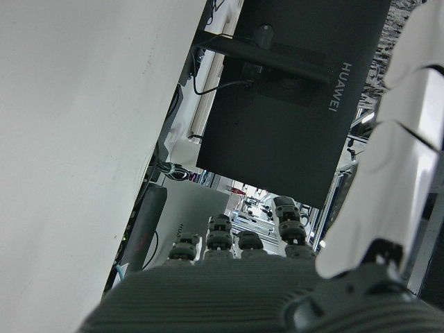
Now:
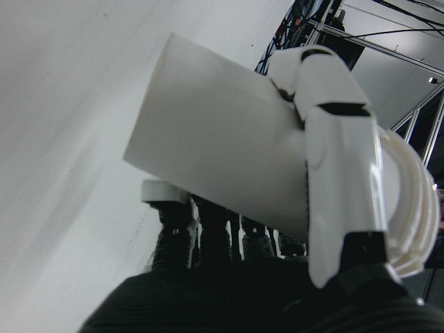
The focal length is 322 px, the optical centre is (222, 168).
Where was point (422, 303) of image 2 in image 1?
on the gripper
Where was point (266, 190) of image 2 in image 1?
out of view
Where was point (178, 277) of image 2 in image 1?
on the gripper
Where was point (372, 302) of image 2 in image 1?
on the gripper
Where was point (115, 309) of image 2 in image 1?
on the gripper
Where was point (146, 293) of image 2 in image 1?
on the gripper
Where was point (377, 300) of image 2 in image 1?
on the gripper
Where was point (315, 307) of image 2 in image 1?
on the gripper
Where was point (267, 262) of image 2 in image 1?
on the gripper
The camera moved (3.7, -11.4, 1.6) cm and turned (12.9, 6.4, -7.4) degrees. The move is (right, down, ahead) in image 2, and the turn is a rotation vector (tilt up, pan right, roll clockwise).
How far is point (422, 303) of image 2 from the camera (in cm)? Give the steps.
Same point in image 1: it moves with the camera, so can't triangulate
Estimated depth ≈ 7.7 cm
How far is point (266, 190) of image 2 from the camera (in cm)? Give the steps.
Same point in image 1: out of view, so can't triangulate
Estimated depth ≈ 12.2 cm
